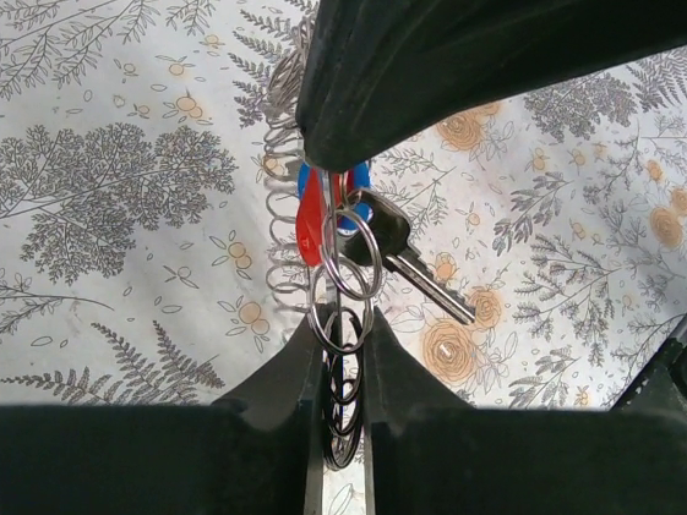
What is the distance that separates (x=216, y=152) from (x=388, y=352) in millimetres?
218

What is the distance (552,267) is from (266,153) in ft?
0.74

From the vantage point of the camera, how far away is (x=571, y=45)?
80 mm

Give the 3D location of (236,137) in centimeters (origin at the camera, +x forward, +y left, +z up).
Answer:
(29.4, 6.5, 7.4)

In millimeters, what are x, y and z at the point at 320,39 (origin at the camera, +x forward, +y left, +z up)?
(76, 4, 35)

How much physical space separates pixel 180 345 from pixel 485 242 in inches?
8.40

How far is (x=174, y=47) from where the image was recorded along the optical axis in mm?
296

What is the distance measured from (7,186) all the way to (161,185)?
7.2 cm

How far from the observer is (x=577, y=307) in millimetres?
350

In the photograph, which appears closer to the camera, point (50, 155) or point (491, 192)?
point (50, 155)

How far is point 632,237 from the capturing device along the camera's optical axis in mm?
394

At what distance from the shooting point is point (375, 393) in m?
0.08

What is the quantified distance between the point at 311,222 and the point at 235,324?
0.472 feet

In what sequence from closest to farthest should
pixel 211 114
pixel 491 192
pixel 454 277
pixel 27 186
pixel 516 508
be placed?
pixel 516 508 < pixel 27 186 < pixel 211 114 < pixel 454 277 < pixel 491 192

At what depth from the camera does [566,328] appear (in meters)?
0.34

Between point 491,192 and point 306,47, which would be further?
point 491,192

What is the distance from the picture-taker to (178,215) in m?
0.27

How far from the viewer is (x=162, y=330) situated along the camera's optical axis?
24.8 cm

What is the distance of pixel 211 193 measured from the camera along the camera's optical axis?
0.28m

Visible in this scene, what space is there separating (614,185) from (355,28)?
0.41 meters

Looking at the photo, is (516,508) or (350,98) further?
(350,98)

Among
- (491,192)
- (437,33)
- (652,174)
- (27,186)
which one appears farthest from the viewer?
(652,174)

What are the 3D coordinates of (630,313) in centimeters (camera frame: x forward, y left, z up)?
(36.8, -22.7, -4.5)
